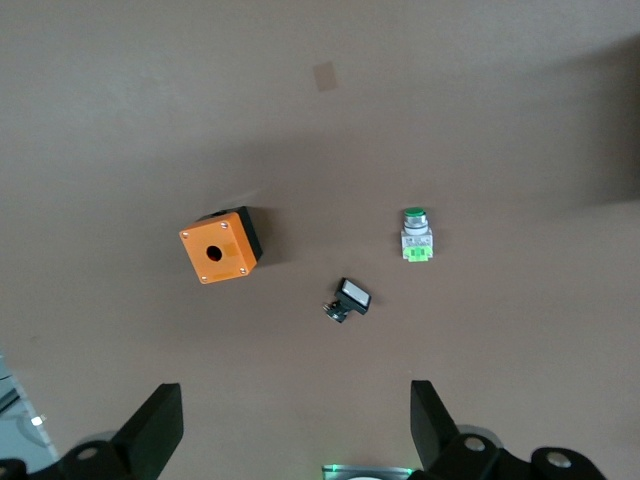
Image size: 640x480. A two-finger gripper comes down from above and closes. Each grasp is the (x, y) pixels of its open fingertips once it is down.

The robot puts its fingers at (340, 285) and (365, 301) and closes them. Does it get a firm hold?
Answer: No

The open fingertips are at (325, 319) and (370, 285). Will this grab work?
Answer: Yes

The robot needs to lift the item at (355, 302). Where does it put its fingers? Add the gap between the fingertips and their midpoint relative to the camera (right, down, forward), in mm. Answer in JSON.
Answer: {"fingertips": [[330, 283], [370, 310]], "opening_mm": 70, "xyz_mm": [39, 74, 550]}

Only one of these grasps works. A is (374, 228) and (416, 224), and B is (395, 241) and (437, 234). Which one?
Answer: B

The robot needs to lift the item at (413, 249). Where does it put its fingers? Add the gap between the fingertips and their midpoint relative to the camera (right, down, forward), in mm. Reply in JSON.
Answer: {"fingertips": [[393, 234], [438, 229]], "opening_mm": 56, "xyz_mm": [120, -16, 499]}

